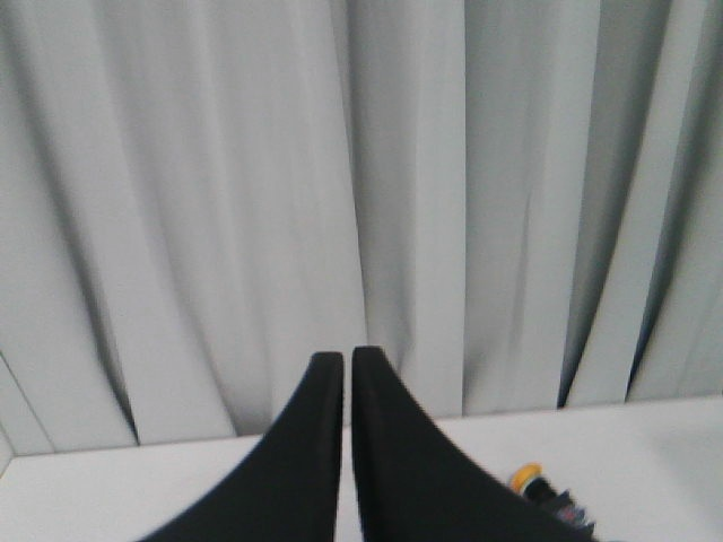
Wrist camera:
The spot at [270, 471] vs the spot at [190, 248], which is nearer the lens? Answer: The spot at [270, 471] is nearer.
Less than 30 cm between the lens and the spot at [242, 398]? True or false? Answer: false
distance camera the spot at [646, 253] Answer: It's roughly 57.1 cm from the lens.
What is the depth value of the spot at [435, 311]? Answer: Looks like 58.8 cm.
